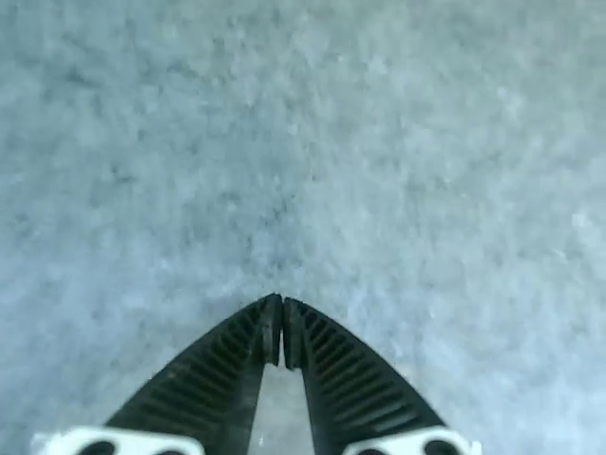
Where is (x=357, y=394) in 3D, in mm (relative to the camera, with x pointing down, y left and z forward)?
(35, -9, 90)

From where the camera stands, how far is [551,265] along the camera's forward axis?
0.12 metres

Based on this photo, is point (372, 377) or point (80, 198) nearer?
point (372, 377)

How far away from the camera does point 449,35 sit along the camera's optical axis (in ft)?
0.36

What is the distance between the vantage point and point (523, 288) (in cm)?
12.6

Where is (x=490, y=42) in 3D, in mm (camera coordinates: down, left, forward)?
(-48, -46, 112)

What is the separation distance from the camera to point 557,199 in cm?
12.0

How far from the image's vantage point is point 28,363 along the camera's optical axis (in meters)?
0.13

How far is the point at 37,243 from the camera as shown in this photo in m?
0.12

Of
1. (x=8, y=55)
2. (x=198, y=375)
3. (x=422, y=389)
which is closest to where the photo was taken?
(x=198, y=375)

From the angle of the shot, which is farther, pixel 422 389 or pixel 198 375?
pixel 422 389

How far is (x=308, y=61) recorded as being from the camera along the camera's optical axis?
0.11 metres

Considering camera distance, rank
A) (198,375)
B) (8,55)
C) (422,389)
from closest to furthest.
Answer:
(198,375), (8,55), (422,389)

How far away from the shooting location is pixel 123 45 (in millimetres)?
112

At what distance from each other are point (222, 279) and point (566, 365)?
4.26 inches

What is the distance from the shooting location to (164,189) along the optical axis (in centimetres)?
12.0

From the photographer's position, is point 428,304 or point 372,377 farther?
point 428,304

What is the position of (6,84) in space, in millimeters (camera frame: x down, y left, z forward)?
(-39, 83, 115)

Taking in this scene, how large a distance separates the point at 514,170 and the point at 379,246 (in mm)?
43

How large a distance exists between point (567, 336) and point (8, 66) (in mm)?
177

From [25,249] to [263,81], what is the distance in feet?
0.28

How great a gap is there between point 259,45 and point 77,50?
0.158 ft
